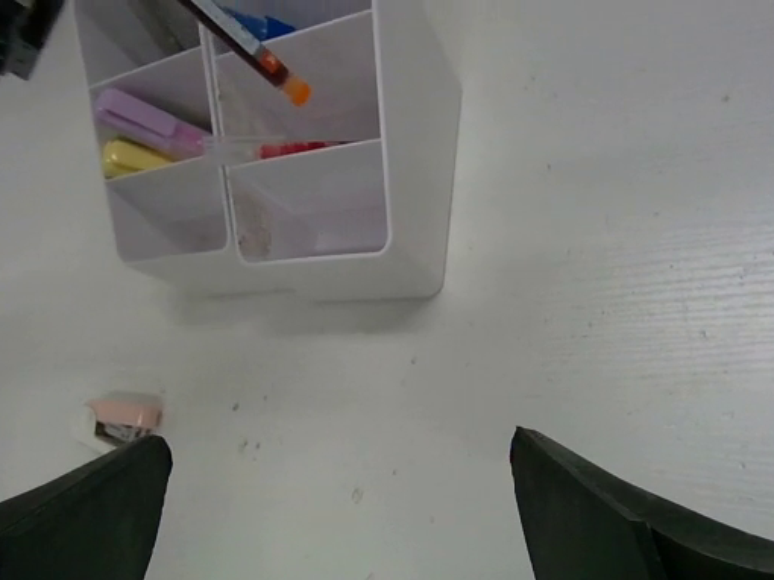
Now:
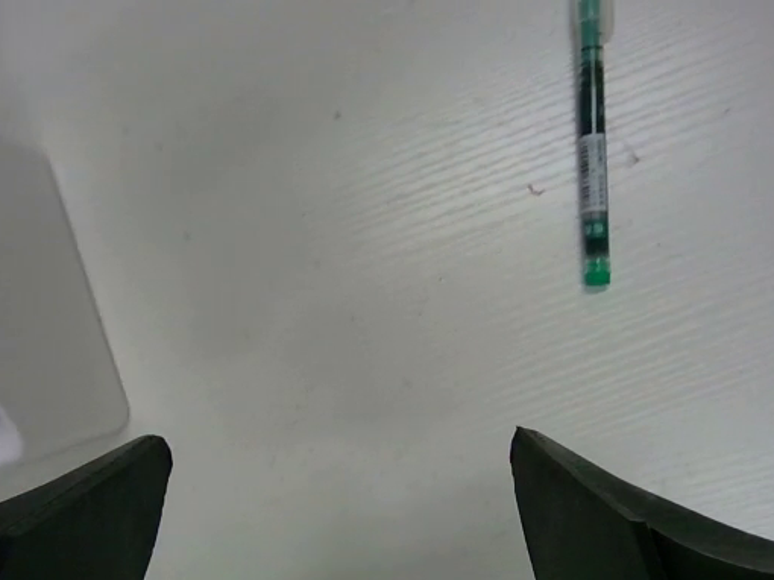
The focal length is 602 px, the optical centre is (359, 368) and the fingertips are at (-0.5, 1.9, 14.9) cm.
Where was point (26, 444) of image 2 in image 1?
[390, 247]
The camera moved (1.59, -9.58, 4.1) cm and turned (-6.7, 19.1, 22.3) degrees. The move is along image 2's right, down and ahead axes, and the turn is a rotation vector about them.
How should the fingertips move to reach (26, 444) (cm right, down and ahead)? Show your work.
In image 1: (390, 247)
Lens distortion: small
Corrected for the turn = (390, 247) rotated by (6.7, -19.1, -22.3) degrees = (119, 202)
Shift in y = 202 − 444 = -242 px
Pixels from centre = 202 − 368 = -166 px
Depth = (focal length × move down − pixels from centre × move ahead) ÷ shift = (602 × (-9.58) − (-166) × 4.1) ÷ (-242) = (-5767.16 − (-680.6)) ÷ (-242) = -5086.56 ÷ (-242) = 21.0 cm
Right of the camera = (x − centre x) × depth ÷ focal length = (26 − 359) × 21.0 ÷ 602 = -11.6 cm
Down from the camera = (y − centre y) × depth ÷ focal length = (444 − 368) × 21.0 ÷ 602 = 2.7 cm
Offset = (right, down, depth) − fingertips = (-11.6, 2.7, 21.0) − (-0.5, 1.9, 14.9) = (-11.1, 0.8, 6.1) cm
If I closed now, would that point be between the fingertips? no
